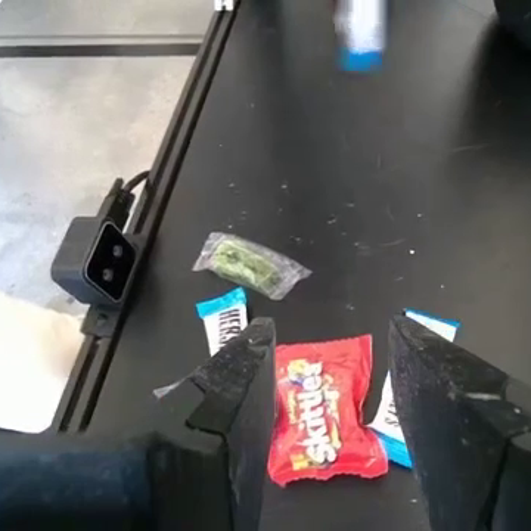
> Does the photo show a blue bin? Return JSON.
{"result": false}
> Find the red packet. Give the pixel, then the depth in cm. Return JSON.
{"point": [323, 409], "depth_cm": 25.9}
